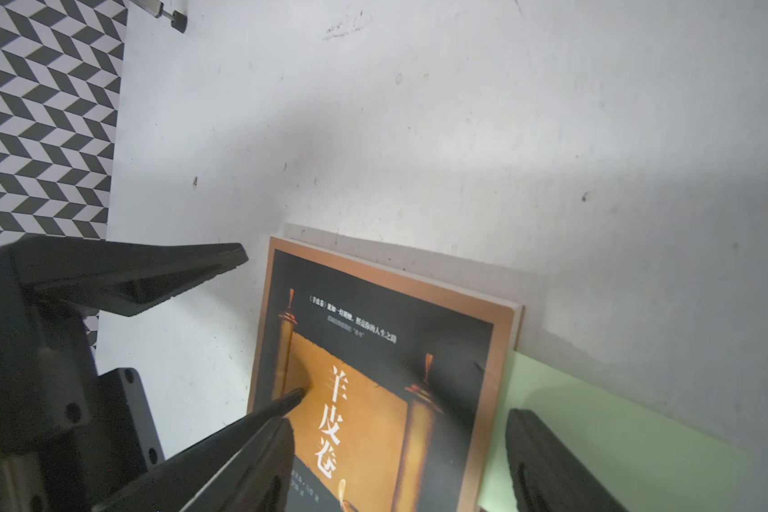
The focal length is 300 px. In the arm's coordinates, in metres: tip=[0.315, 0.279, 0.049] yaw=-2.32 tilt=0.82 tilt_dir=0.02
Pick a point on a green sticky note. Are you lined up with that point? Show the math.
Green sticky note: pixel (603, 439)
Going straight down, the gripper lands at: (419, 388)
Offset right in the picture ≈ 0.059 m
Offset up in the picture ≈ -0.004 m
Picture right, in the arm's axes = (cos(yaw), sin(yaw)) = (cos(-2.32), sin(-2.32)) = (-0.681, -0.732)
Picture up, in the arm's axes = (-sin(yaw), cos(yaw)) = (0.732, -0.681)
Move = offset right * picture right + offset up * picture up = 0.059 * (-0.681, -0.732) + (-0.004) * (0.732, -0.681) = (-0.043, -0.040) m
Goal = tip + move = (0.315, 0.279) + (-0.043, -0.040) = (0.272, 0.239) m
Distance to move = sqrt((-0.043)^2 + (-0.040)^2) = 0.059 m
Lined up (within 0.02 m)? 0.059 >= 0.02, so no
